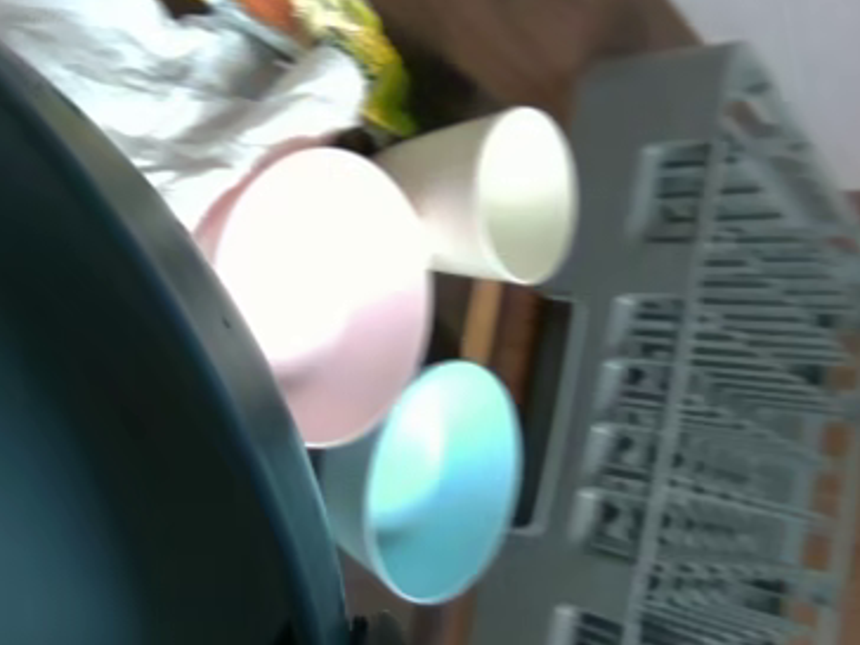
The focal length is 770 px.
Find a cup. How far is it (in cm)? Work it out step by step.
Position in the image: (445, 171)
Edge pixels: (463, 122), (513, 283)
Size in pixels = √((513 − 463)² + (283 − 122)²) = 169 px
Actual size ≈ 7.3 cm
Depth = focal length × actual size / size in pixels = 770 × 7.3 / 169 = 33.3 cm
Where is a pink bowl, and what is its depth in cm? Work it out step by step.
Position in the image: (313, 242)
Edge pixels: (273, 163), (397, 396)
Size in pixels = √((397 − 273)² + (396 − 163)²) = 264 px
Actual size ≈ 11.6 cm
Depth = focal length × actual size / size in pixels = 770 × 11.6 / 264 = 33.8 cm
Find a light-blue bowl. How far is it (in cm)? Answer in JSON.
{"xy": [424, 480], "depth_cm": 43.4}
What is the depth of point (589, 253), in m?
0.486
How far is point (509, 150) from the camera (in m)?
0.348
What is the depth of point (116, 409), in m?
0.106
